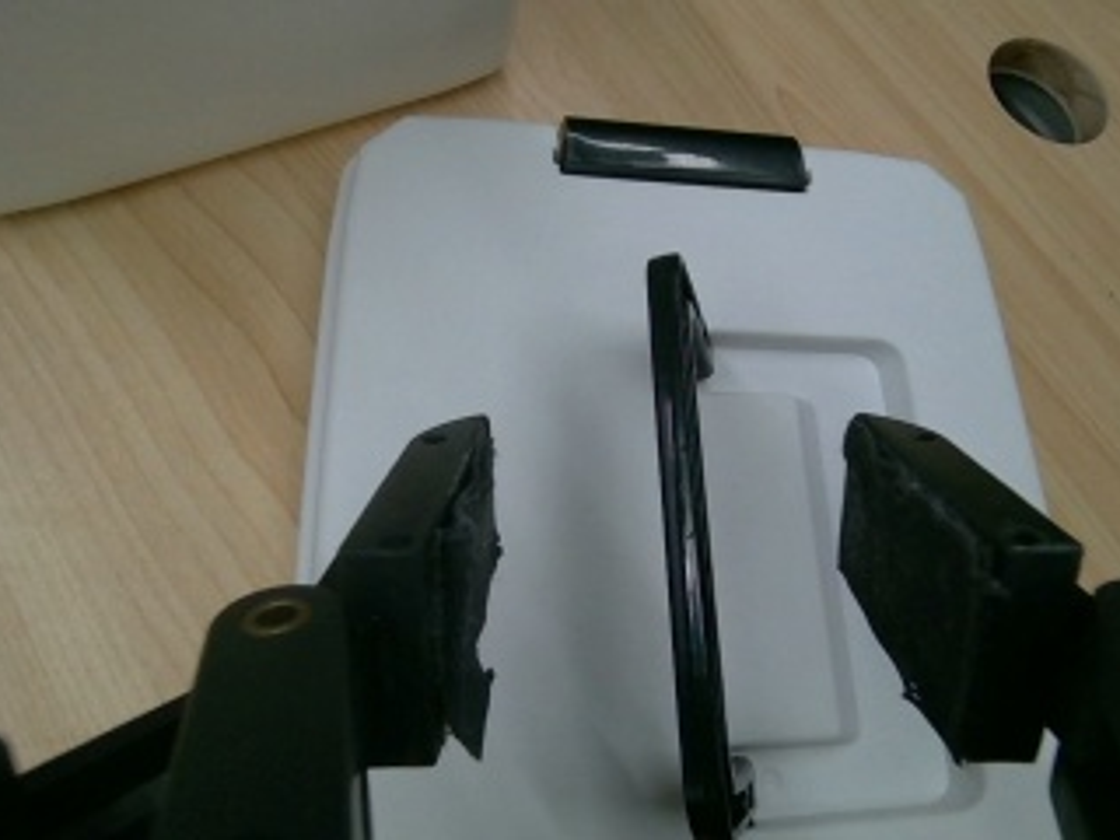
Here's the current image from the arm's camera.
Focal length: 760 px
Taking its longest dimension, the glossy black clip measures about 6.8 cm.
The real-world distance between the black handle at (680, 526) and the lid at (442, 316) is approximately 8.3 cm.
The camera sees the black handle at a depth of 12.8 cm.
